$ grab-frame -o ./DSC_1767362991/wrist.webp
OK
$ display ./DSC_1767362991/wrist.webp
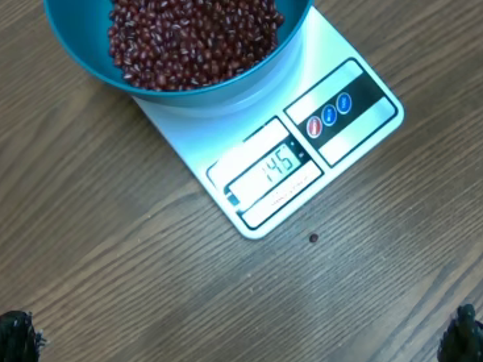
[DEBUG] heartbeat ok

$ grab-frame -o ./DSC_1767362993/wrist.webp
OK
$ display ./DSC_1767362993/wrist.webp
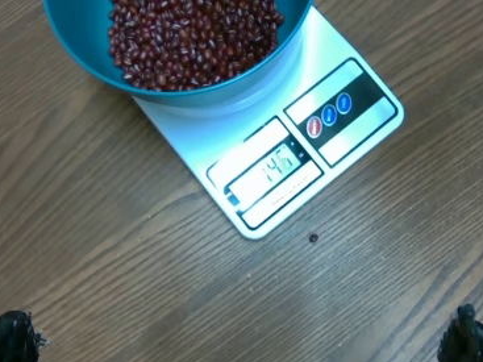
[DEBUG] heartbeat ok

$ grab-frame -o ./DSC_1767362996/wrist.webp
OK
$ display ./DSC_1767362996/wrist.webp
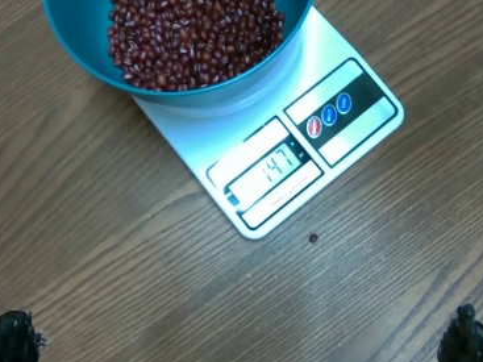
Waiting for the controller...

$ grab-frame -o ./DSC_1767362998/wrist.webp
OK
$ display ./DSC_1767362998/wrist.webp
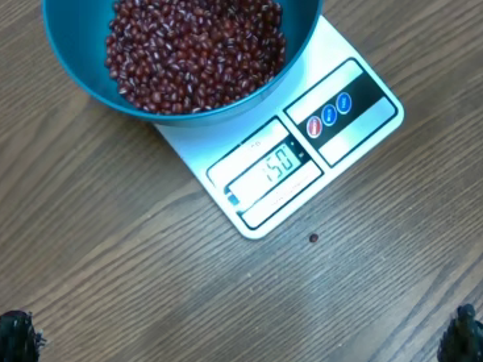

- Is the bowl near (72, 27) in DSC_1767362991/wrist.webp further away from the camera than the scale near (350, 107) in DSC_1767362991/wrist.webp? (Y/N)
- N.
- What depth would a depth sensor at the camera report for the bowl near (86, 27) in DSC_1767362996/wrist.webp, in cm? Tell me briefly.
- I'd say 28.8 centimeters.
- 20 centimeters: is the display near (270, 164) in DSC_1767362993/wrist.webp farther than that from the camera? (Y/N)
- Y.
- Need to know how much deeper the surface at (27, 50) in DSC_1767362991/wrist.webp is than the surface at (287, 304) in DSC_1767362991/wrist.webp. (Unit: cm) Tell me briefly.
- 5.9 centimeters.
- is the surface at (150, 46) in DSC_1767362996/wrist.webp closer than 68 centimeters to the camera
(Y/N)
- Y.
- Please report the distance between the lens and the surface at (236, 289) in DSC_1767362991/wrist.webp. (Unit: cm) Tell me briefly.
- I'd estimate 30.9 centimeters.
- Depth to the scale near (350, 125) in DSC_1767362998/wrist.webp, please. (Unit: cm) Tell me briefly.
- About 31.2 centimeters.
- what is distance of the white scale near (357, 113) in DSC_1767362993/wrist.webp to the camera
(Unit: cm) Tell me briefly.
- That's 31.4 centimeters.
